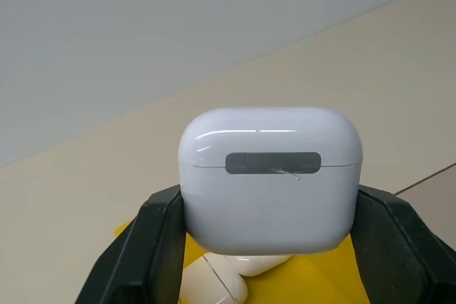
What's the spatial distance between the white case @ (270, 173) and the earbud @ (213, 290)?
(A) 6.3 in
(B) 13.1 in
A
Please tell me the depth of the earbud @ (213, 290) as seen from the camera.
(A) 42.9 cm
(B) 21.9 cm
B
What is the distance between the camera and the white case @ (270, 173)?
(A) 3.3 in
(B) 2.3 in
A
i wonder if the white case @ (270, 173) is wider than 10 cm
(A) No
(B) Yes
A
